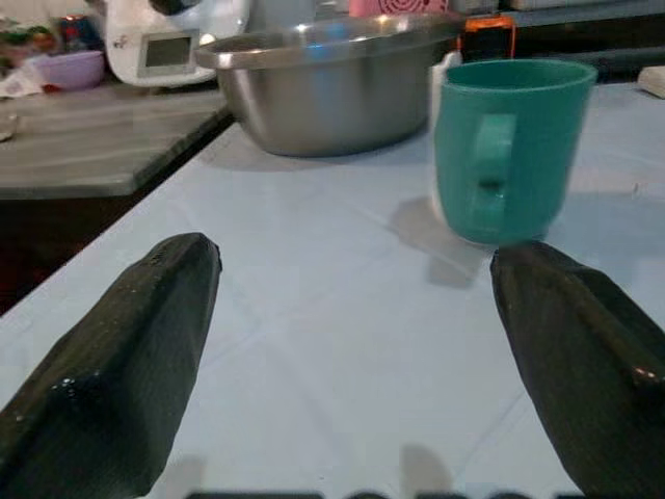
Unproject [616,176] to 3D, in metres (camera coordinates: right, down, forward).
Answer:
(0.213, -0.051, 0.317)

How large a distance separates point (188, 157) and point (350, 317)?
1.246ft

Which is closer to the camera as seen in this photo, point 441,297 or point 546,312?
point 546,312

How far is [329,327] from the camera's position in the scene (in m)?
0.21

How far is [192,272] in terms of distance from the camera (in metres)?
0.08

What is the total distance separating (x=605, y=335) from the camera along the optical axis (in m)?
0.06

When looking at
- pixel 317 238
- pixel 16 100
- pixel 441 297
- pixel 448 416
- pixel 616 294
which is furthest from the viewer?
pixel 16 100

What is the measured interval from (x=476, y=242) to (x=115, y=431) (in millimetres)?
224

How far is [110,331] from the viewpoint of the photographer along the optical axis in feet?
0.21

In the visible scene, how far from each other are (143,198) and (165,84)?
1.418ft

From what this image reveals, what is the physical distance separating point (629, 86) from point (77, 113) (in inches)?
34.93

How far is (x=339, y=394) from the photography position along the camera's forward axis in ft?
0.58

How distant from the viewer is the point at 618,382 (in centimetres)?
6.1

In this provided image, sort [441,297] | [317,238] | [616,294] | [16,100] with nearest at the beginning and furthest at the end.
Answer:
[616,294] → [441,297] → [317,238] → [16,100]

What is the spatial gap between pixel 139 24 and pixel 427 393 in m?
0.89

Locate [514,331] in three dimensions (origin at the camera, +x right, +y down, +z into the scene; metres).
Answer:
(0.039, 0.019, 0.091)

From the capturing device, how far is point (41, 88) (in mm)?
984

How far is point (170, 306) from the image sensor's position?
0.07 metres

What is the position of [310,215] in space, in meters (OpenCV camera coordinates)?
(-0.017, -0.022, 0.321)

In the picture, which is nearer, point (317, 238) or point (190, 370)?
point (190, 370)

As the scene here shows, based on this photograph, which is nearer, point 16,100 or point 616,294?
point 616,294

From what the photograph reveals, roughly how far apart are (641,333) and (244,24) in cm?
80.9

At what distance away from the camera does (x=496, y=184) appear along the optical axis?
0.21 m
